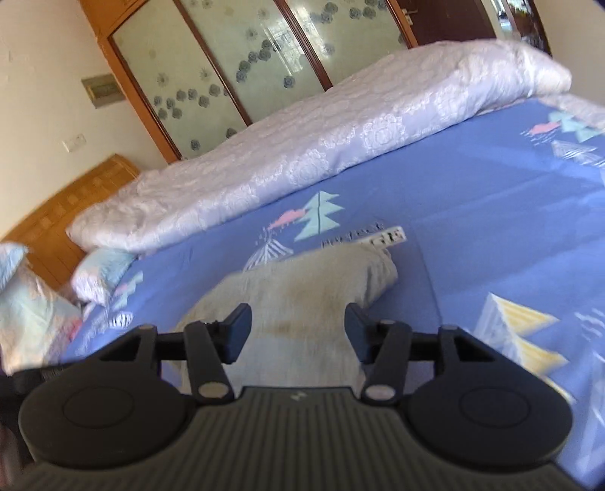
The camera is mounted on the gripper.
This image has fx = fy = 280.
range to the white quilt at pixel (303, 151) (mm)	684
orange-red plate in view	N.
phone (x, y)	Phone not found.
